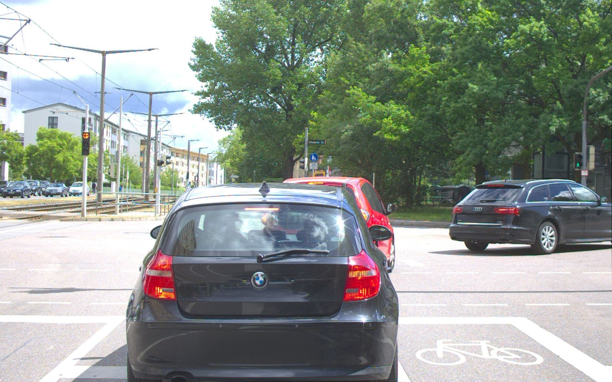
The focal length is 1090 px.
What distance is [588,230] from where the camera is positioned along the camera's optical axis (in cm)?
2150

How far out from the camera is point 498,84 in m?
41.1

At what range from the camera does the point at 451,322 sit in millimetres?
11087

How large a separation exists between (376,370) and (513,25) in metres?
41.0

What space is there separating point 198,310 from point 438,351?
141 inches

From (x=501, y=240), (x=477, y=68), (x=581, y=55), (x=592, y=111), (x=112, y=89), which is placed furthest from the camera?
(x=112, y=89)

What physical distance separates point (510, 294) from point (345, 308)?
7.88 meters

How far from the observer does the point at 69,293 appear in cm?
1323

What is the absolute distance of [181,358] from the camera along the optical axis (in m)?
6.25

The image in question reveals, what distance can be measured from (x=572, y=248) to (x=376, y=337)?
17628mm

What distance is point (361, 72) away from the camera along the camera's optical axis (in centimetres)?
5742

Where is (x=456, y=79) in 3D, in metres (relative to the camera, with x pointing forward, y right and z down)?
(50.47, 7.05, -4.96)

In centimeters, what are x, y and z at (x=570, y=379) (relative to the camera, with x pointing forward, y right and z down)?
(818, 199, 143)

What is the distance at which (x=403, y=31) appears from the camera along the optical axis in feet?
187

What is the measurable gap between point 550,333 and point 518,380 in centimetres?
253

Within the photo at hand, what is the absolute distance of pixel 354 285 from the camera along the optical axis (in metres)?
6.33

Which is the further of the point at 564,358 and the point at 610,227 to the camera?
the point at 610,227

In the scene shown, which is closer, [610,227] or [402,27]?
[610,227]

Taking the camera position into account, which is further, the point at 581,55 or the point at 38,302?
the point at 581,55

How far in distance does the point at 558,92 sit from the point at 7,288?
39109mm

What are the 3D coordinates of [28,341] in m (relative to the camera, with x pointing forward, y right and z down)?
(9.71, -2.45, 1.36)

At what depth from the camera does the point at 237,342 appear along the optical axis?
6.17 metres

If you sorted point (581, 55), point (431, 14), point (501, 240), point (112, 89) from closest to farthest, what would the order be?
point (501, 240) < point (581, 55) < point (431, 14) < point (112, 89)
